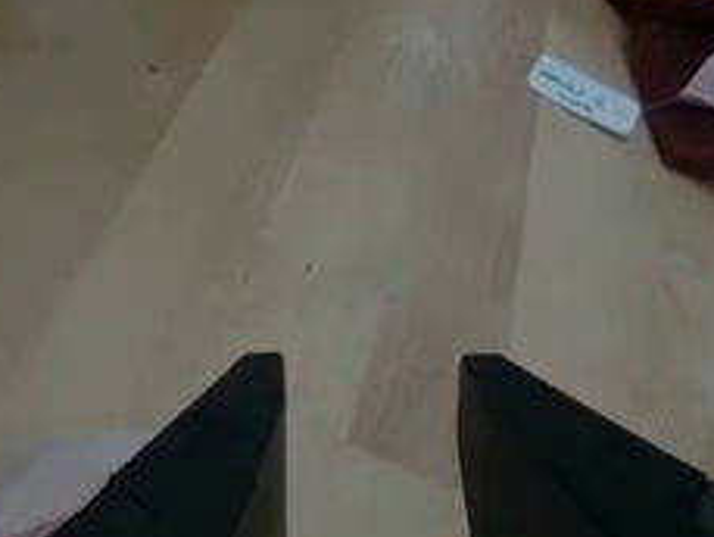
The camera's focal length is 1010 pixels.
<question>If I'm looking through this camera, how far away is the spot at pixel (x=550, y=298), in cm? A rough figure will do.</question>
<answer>35</answer>
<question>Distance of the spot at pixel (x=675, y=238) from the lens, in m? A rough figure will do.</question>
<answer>0.40</answer>
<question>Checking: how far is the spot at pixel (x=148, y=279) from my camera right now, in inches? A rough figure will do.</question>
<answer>11</answer>
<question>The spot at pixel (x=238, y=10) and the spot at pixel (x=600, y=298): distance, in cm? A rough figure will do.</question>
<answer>18</answer>
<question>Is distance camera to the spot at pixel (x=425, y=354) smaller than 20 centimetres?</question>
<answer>No</answer>
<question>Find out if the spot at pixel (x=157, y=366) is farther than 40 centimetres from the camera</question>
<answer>No</answer>
